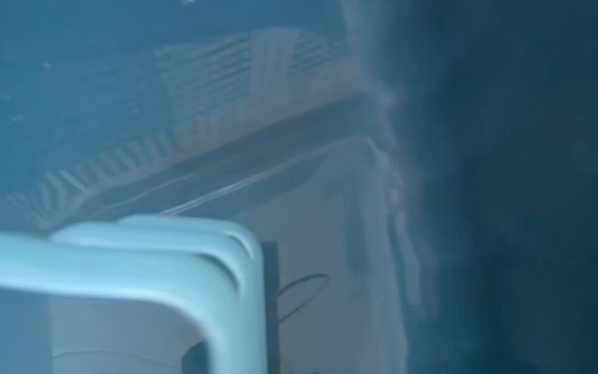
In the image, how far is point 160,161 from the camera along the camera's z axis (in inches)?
4.35

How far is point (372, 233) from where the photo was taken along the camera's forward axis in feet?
0.373

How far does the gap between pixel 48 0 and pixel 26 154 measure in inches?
1.57

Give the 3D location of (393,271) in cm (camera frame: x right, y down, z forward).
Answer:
(2.7, 2.3, 11.2)

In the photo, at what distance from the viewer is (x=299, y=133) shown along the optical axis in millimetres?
115

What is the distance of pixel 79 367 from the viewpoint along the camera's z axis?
0.328 ft

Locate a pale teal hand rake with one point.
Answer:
(240, 349)

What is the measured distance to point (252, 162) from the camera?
0.370 ft

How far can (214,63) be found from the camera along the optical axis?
11.5 centimetres

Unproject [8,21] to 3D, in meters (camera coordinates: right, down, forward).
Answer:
(-0.081, -0.042, 0.111)

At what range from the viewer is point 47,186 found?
0.351ft

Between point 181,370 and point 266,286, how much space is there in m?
0.033

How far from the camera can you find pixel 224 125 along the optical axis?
0.371ft

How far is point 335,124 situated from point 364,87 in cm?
1.3
